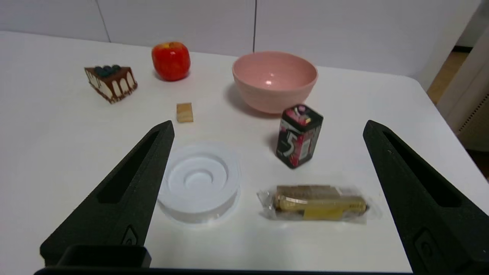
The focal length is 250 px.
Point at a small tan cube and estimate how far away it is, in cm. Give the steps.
Location: (185, 112)
Edge pixels: (184, 103), (185, 122)
Size in the image = sqrt((185 - 184)^2 + (122 - 103)^2) = 19 px
Physical size: about 3.3 cm
Depth = focal length * physical size / size in the image = 250 * 3.3 / 19 = 43.4 cm
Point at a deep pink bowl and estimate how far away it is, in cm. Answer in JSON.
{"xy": [274, 81], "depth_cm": 50.5}
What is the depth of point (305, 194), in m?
0.284
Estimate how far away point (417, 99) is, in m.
0.517
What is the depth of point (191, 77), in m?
0.552
